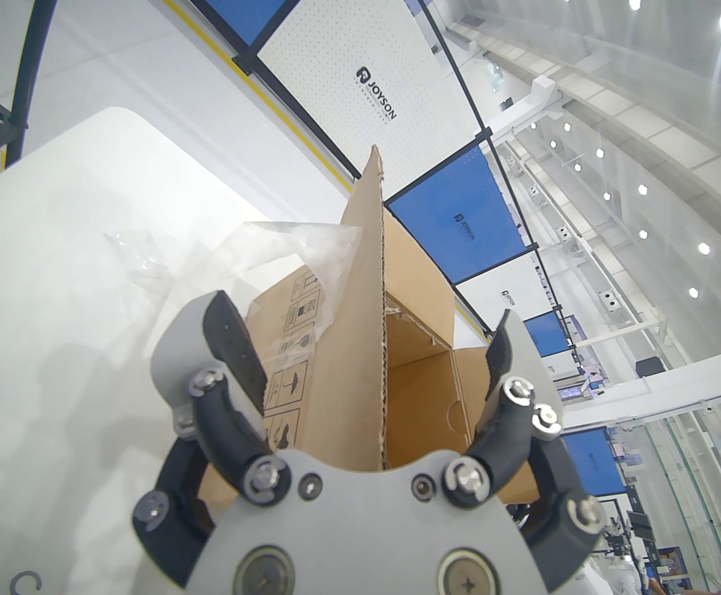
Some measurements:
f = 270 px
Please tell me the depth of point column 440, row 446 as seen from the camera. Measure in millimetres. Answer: I'd say 405 mm.
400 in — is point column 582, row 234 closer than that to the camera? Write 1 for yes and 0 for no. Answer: 1
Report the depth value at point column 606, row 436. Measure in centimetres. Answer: It's about 415.4 cm away.
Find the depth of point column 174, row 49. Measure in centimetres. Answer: Its depth is about 131.3 cm.
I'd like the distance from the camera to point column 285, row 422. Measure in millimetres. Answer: Approximately 193 mm.
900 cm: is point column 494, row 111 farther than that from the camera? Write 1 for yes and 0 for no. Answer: 0
